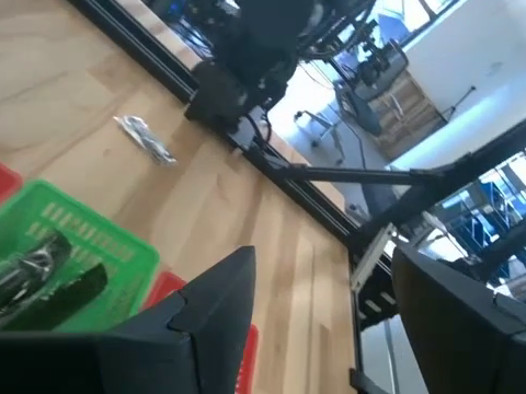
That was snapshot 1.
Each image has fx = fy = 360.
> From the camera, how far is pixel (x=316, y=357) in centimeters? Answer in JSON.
{"value_cm": 47}
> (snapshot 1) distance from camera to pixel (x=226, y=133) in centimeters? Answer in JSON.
{"value_cm": 62}
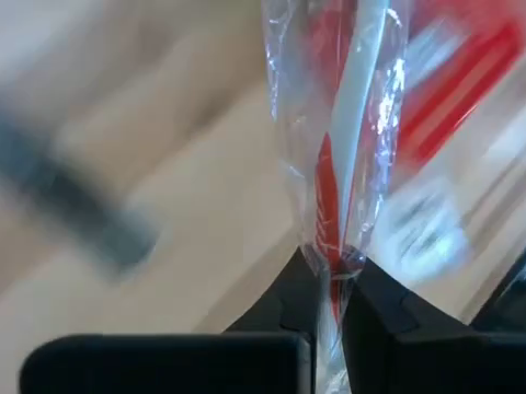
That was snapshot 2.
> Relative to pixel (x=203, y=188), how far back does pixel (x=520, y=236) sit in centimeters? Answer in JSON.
{"value_cm": 14}
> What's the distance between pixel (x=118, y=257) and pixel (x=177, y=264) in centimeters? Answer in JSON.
{"value_cm": 3}
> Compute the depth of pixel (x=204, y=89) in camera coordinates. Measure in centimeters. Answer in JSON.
{"value_cm": 21}
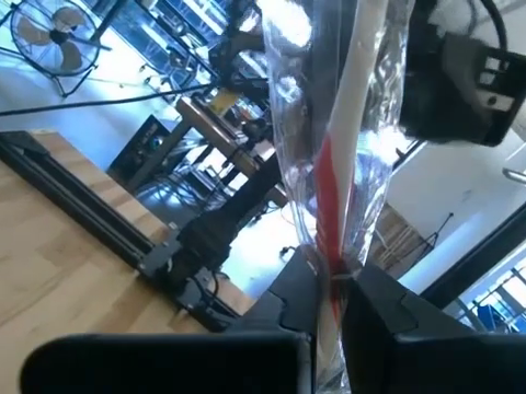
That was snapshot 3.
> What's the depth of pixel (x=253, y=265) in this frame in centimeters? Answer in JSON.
{"value_cm": 307}
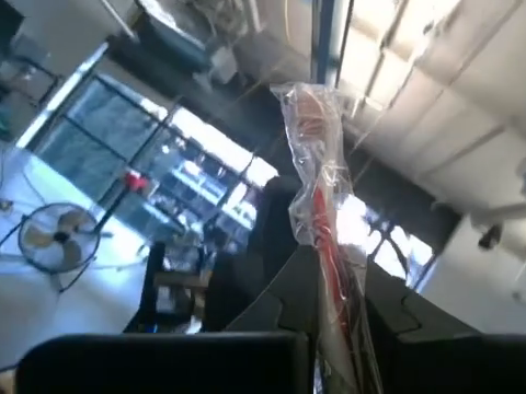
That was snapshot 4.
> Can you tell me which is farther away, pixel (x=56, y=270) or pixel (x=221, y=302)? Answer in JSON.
{"value": "pixel (x=56, y=270)"}
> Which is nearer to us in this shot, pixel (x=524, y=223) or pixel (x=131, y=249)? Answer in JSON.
{"value": "pixel (x=524, y=223)"}
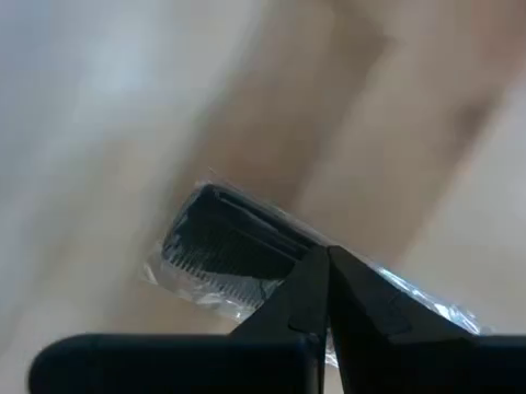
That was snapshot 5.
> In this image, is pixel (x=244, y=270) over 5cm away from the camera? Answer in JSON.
{"value": true}
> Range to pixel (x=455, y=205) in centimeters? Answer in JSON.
{"value_cm": 11}
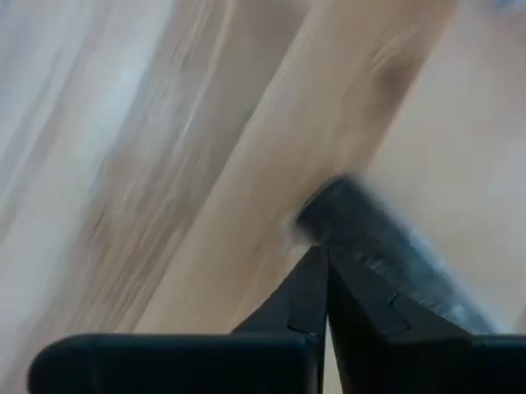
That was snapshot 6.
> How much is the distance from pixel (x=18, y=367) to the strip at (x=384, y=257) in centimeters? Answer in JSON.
{"value_cm": 13}
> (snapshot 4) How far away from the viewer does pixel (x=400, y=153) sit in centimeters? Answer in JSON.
{"value_cm": 406}
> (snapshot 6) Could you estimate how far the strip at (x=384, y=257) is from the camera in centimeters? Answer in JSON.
{"value_cm": 13}
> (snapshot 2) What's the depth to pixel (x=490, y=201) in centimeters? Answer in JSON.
{"value_cm": 33}
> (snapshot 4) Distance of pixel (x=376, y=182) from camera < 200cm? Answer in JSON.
{"value": false}
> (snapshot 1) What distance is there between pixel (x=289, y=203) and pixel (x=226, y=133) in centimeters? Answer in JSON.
{"value_cm": 17}
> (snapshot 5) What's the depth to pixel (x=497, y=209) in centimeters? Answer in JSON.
{"value_cm": 11}
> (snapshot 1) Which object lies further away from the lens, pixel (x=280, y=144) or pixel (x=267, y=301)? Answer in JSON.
{"value": "pixel (x=280, y=144)"}
